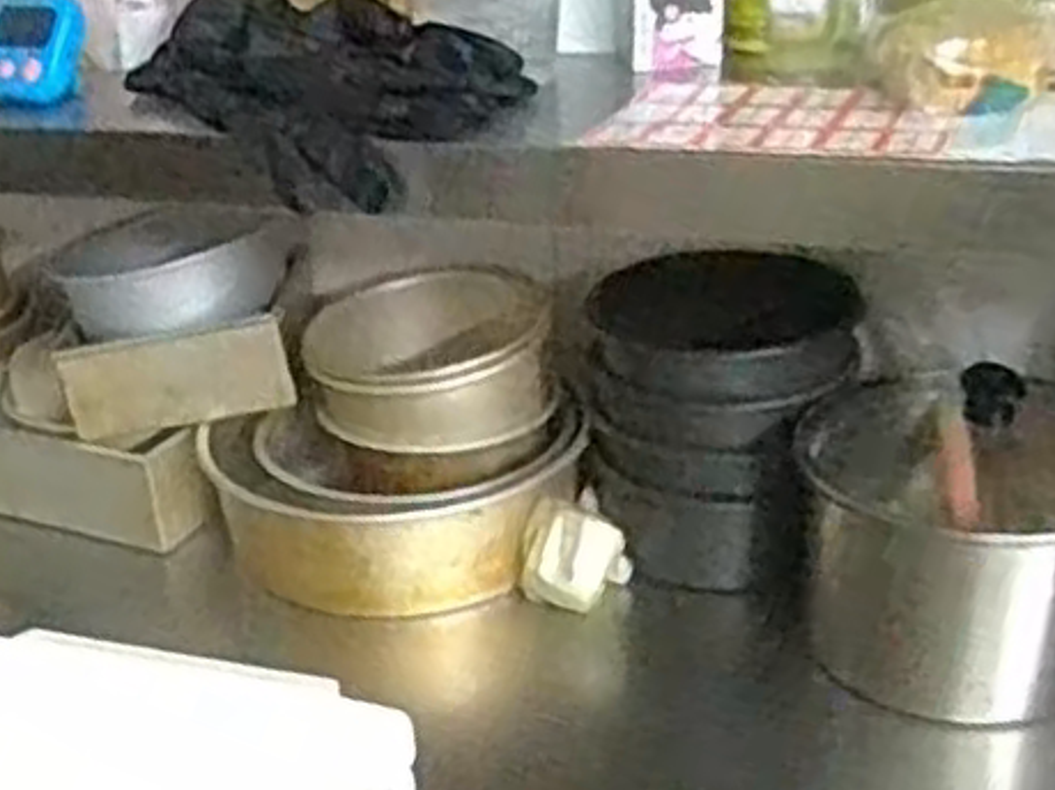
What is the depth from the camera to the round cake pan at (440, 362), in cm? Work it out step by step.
Edges: (301, 362), (548, 362)
True span parallel to the image plane ≈ 17.0 cm
Apparent span = 548 - 301 = 247 px
Focal length ≈ 1440 px
Depth = focal length · true span / apparent span = 1440 · 17.0 / 247 = 99.1 cm
